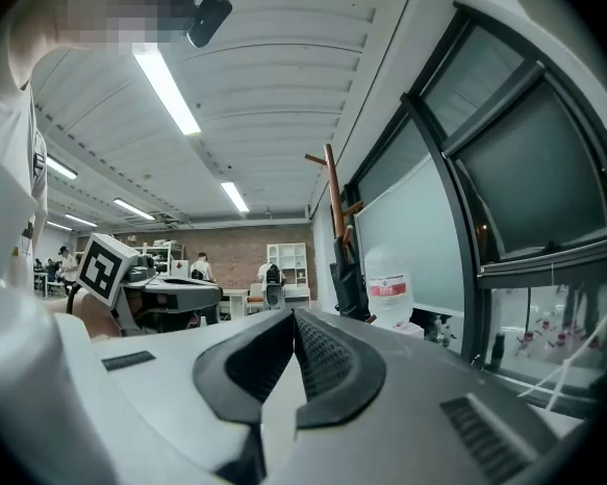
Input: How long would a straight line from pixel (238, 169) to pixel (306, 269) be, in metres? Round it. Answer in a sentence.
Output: That's roughly 3.0m.
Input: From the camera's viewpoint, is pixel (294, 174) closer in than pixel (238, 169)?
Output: No
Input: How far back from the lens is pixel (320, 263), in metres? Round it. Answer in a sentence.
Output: Pixel (320, 263) sits about 3.9m away.
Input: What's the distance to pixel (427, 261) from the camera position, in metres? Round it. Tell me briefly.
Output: About 1.2m.
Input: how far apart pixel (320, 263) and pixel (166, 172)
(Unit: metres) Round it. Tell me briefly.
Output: approx 3.8m
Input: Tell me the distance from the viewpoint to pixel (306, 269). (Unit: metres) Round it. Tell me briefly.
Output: 4.2m or so.
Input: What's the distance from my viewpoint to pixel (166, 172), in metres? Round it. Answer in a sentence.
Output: The camera is 2.0m from pixel (166, 172).
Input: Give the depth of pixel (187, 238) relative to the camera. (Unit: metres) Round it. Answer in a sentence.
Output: The camera is 4.2m from pixel (187, 238).
